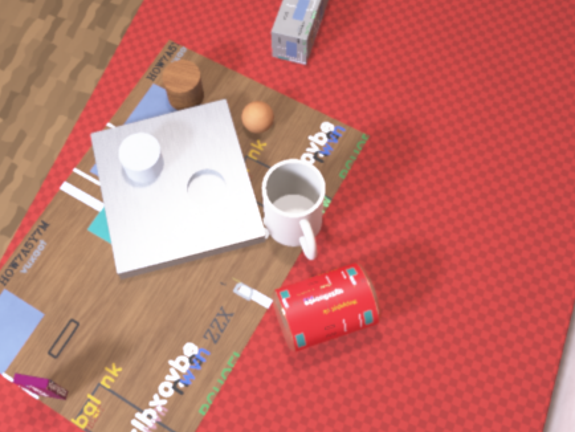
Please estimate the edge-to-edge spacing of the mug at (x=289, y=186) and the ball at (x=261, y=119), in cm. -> 8.7
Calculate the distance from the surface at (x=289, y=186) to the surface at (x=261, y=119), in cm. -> 9.8
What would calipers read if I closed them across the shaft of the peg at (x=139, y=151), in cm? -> 5.2
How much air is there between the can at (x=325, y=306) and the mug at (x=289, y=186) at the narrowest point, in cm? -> 1.9
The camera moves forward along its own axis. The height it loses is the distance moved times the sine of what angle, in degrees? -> 69
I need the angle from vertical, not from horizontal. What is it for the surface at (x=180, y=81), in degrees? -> 90
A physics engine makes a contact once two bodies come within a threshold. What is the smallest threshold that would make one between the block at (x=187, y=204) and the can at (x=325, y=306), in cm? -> 7.4
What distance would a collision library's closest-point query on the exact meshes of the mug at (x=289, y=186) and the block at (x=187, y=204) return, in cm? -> 0.6
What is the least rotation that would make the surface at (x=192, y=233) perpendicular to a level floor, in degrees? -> 90
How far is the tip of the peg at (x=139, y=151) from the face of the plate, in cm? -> 3.8
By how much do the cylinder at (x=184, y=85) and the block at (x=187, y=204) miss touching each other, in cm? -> 0.9
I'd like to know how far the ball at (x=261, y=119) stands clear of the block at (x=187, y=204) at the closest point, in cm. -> 1.3
